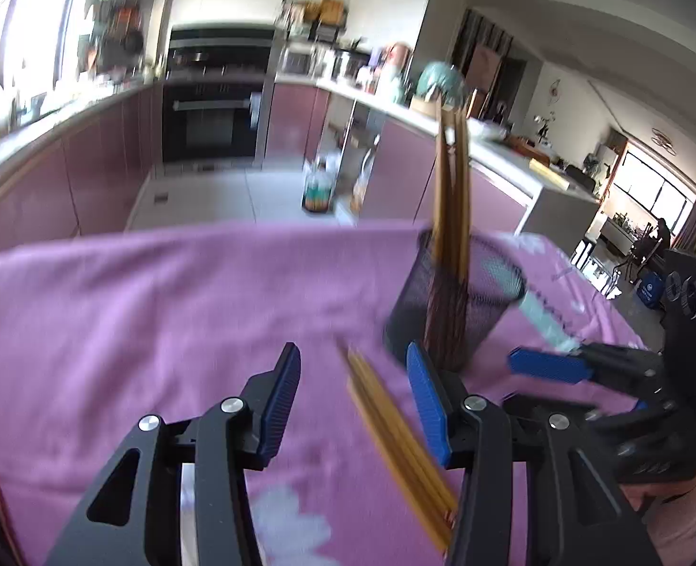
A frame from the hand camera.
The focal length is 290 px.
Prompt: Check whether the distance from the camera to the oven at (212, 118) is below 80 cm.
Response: no

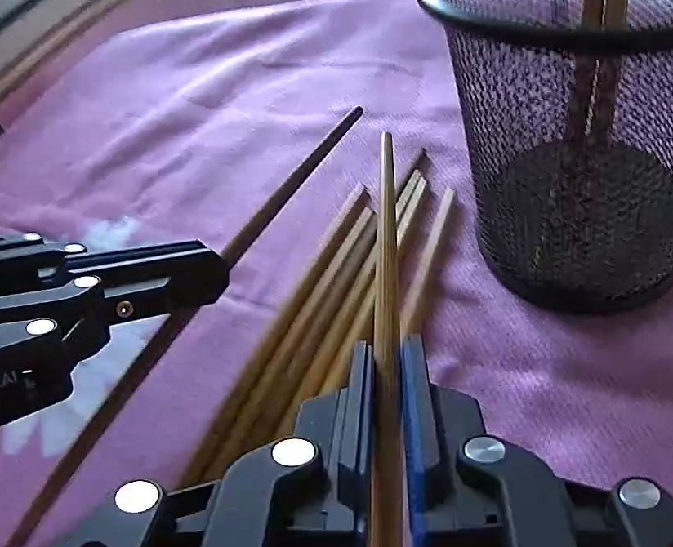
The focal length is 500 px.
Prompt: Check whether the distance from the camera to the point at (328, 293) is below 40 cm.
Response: yes

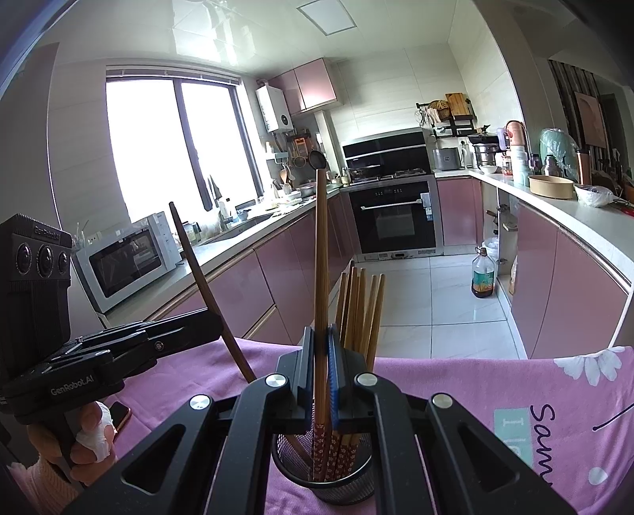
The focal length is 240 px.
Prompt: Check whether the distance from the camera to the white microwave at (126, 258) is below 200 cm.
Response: yes

